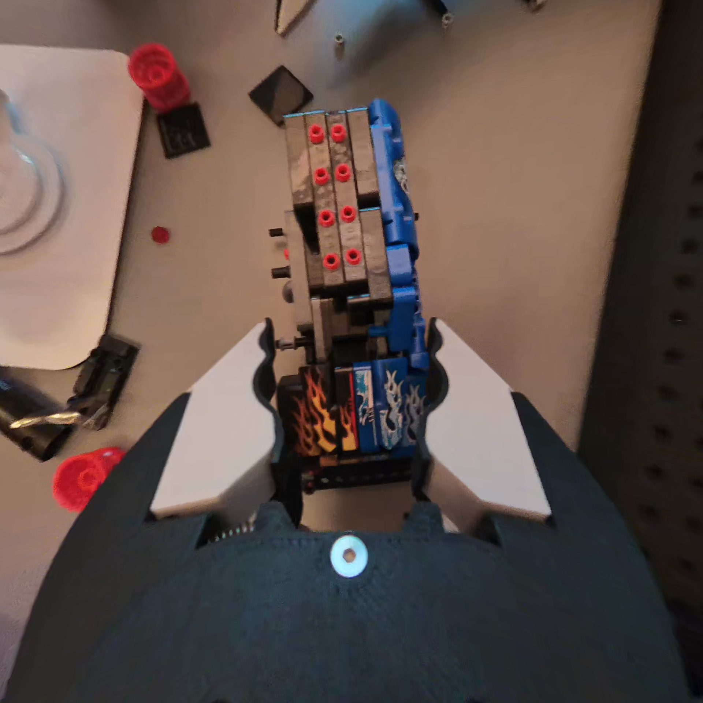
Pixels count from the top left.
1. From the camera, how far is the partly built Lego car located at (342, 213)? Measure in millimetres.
109 mm.
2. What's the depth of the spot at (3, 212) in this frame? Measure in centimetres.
19 cm.
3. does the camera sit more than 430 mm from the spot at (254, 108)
No.
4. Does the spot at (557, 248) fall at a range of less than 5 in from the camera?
No.
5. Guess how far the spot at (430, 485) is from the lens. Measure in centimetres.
7 cm.
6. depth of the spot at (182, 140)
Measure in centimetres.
20 cm.
